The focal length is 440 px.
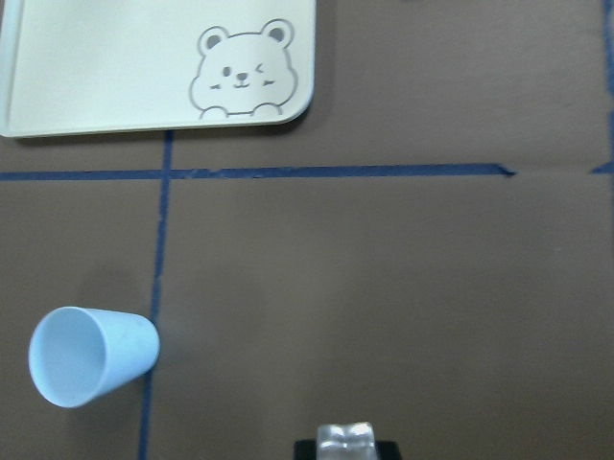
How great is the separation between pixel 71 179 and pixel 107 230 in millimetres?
76

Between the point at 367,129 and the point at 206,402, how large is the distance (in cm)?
28.5

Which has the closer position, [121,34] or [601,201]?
[601,201]

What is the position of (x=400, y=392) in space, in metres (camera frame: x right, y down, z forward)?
(0.074, 0.132, 0.358)

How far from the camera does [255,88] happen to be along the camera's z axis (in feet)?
1.398

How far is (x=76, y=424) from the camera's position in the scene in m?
0.432

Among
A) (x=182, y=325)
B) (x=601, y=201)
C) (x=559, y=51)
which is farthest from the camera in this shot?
(x=182, y=325)

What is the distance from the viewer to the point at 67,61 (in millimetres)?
494

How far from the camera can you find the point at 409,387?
1.170 ft

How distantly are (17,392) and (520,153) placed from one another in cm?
53.4

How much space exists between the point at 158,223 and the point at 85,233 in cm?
8.6

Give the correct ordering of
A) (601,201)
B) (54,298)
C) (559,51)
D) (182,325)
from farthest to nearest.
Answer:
1. (54,298)
2. (182,325)
3. (559,51)
4. (601,201)

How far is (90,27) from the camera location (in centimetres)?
49.2

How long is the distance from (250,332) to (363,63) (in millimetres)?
264

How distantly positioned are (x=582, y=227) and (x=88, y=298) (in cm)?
45.1

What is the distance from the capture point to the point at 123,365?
361mm

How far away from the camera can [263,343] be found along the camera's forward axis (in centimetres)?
39.3

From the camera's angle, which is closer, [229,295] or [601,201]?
[601,201]

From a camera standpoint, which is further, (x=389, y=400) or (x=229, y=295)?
(x=229, y=295)

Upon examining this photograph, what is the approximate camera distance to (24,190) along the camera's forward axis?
488 mm

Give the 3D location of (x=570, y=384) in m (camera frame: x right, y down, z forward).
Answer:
(0.194, 0.116, 0.327)

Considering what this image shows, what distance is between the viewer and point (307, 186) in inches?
15.82

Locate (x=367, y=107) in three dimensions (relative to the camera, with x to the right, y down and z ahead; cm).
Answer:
(5.3, -10.8, 39.7)
